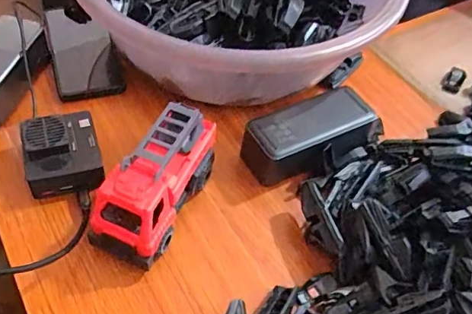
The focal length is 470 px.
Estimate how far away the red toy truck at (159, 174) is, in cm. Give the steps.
Endpoints: (198, 109), (112, 252)
True size ≈ 14.7 cm
Size in the image = sqrt((198 - 112)^2 + (252 - 109)^2) = 167 px
Depth = focal length * true size / size in the image = 470 * 14.7 / 167 = 41.4 cm
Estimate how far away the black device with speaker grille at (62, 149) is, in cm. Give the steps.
Endpoints: (55, 115), (67, 193)
True size ≈ 7.7 cm
Size in the image = sqrt((67 - 55)^2 + (193 - 115)^2) = 79 px
Depth = focal length * true size / size in the image = 470 * 7.7 / 79 = 45.8 cm
